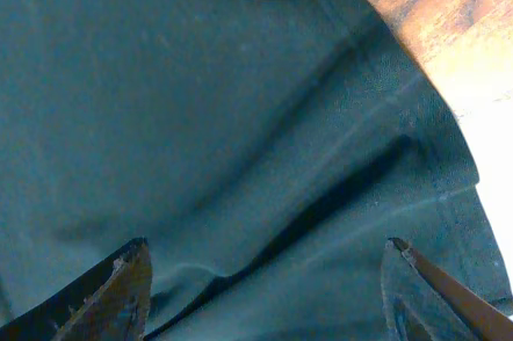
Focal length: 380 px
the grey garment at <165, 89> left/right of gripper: Left
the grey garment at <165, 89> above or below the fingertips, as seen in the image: Above
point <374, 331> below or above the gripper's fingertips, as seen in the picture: Below
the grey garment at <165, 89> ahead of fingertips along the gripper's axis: 13.9 centimetres
